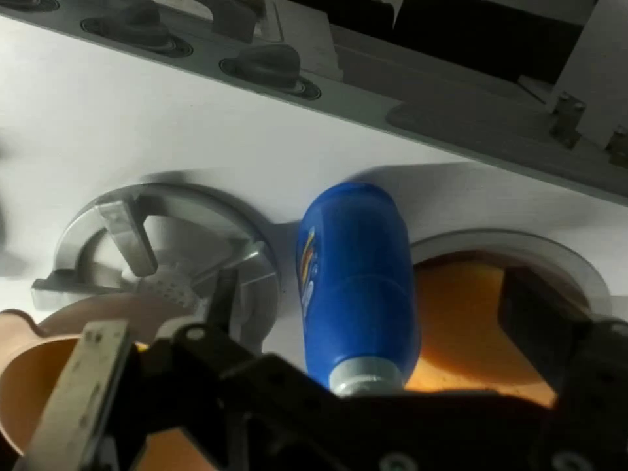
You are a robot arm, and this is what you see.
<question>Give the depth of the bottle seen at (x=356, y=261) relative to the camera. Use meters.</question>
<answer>0.193 m.</answer>
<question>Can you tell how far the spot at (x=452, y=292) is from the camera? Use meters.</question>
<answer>About 0.267 m.</answer>
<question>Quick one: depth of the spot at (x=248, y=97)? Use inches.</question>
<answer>I'd say 8.6 in.</answer>
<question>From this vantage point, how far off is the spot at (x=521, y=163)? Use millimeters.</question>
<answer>The camera is 253 mm from the spot at (x=521, y=163).</answer>
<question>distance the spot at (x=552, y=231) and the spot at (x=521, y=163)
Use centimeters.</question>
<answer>Roughly 3.9 cm in a straight line.</answer>
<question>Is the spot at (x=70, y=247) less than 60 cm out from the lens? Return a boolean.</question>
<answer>true</answer>
